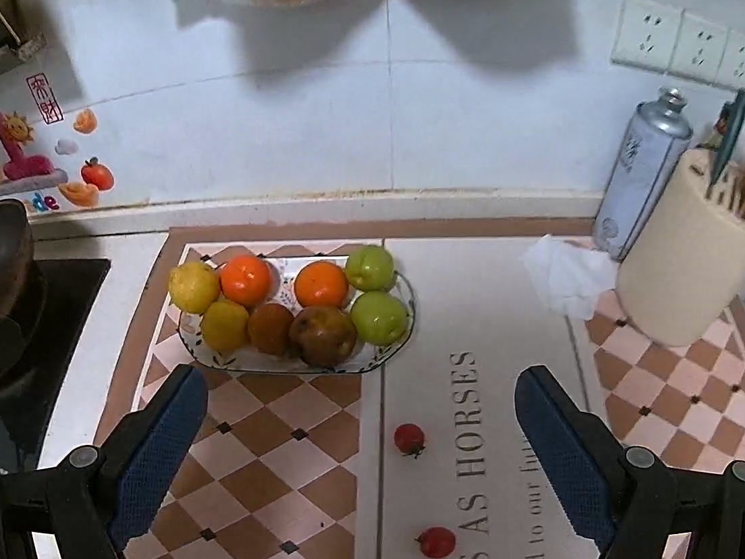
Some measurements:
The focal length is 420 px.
Between the small red tomato located at (435, 541) and the lemon located at (191, 281), which is further from where the shot was taken? Tell me briefly. Answer: The farther one is the lemon.
Quick one: depth of the green fruit located at (371, 267) in m? A rough figure will do. Tell me briefly. Answer: 0.45 m.
Give your best guess for how wide the green fruit located at (371, 267) is. Use m. A rough figure will do. Tell me briefly. Answer: 0.05 m, roughly.
